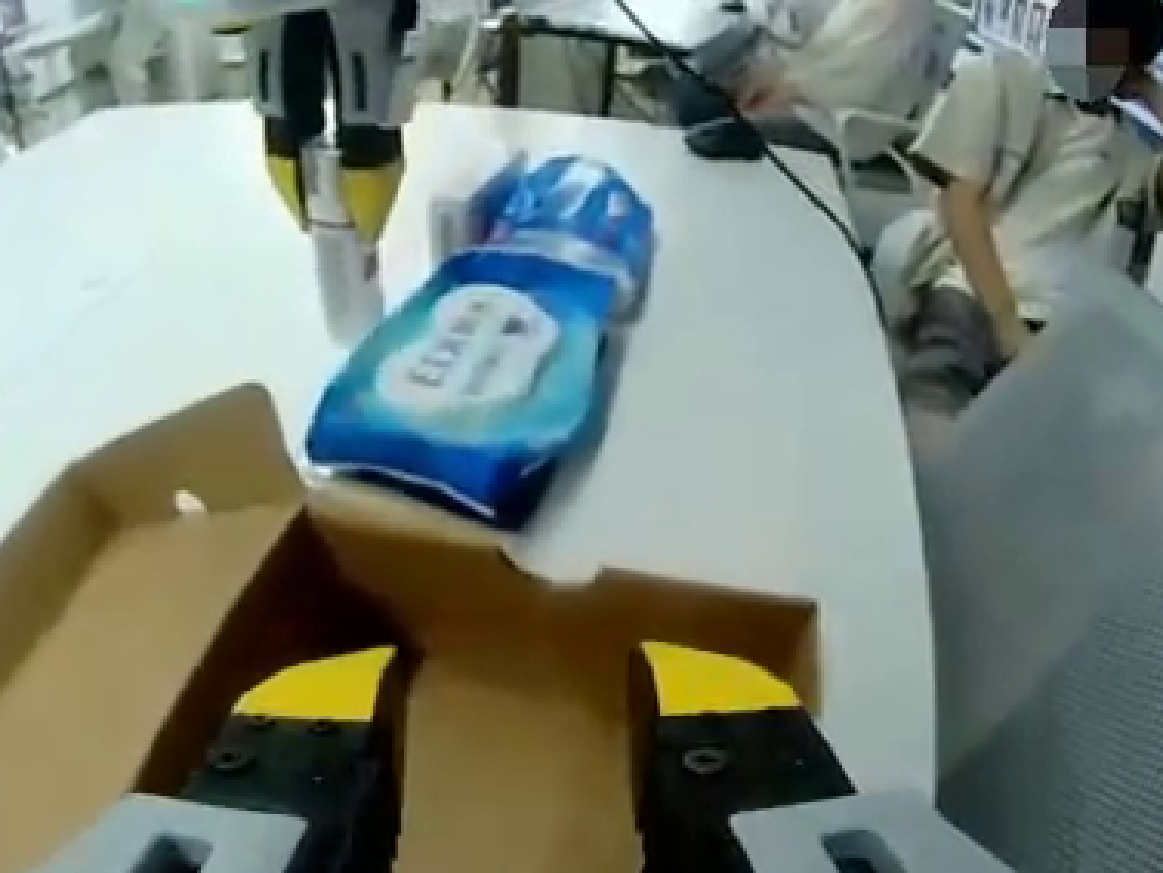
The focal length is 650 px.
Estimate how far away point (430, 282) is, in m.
0.377
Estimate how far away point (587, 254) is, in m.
0.396
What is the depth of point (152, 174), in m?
0.640
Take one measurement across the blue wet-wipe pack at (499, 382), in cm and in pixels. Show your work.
Real size ~ 12.3 cm
Edges: (369, 339), (597, 415)
Size in the image = sqrt((597 - 369)**2 + (415 - 339)**2) = 240 px
